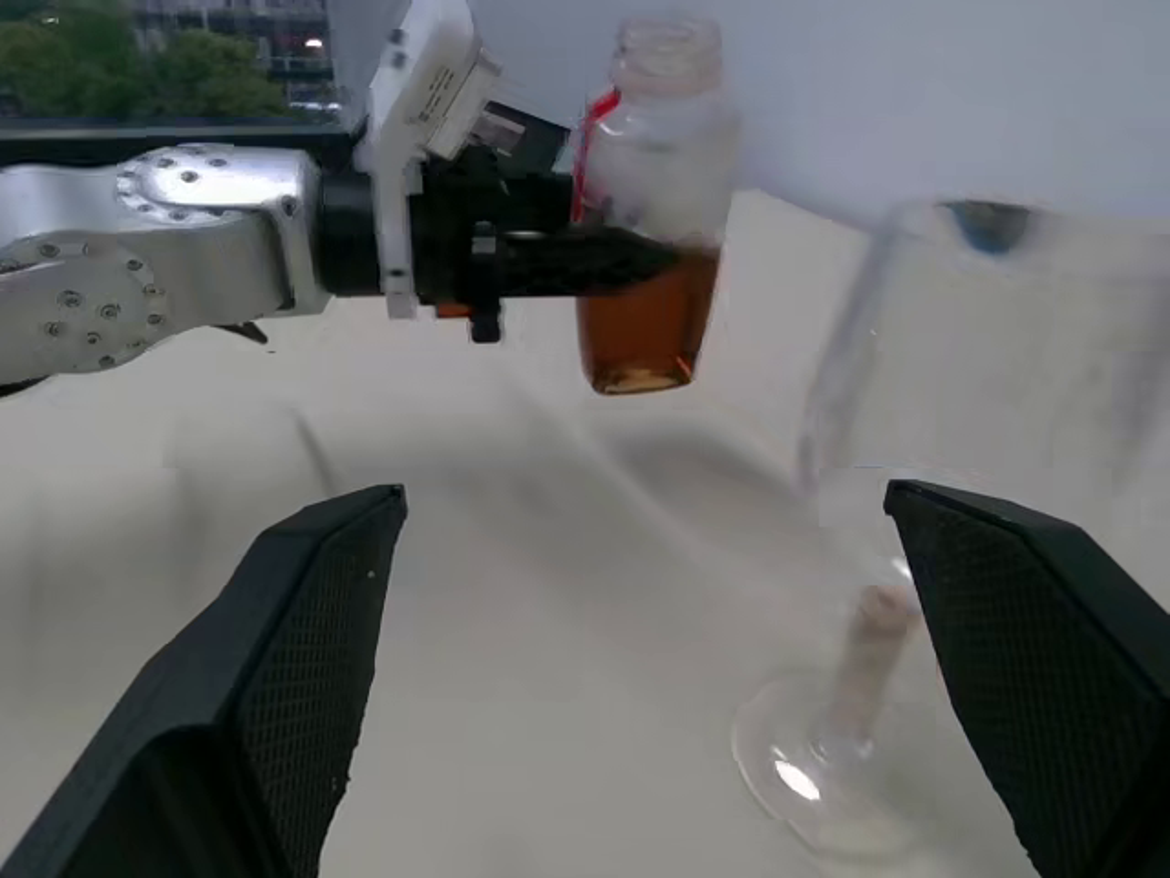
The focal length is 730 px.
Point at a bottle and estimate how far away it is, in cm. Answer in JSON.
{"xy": [660, 136], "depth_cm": 27.5}
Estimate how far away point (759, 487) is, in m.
0.370
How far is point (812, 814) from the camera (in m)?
0.225
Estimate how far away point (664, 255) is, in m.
0.305
